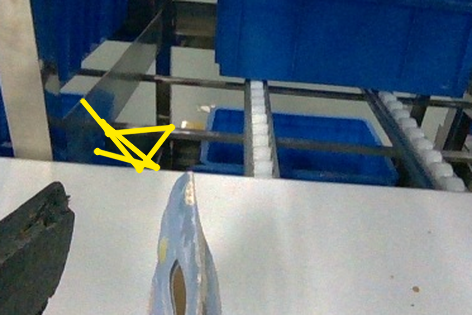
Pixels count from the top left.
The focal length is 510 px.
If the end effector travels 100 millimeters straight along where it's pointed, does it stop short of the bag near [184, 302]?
No
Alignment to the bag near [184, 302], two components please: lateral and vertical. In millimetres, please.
Left: 32 millimeters and down: 109 millimeters
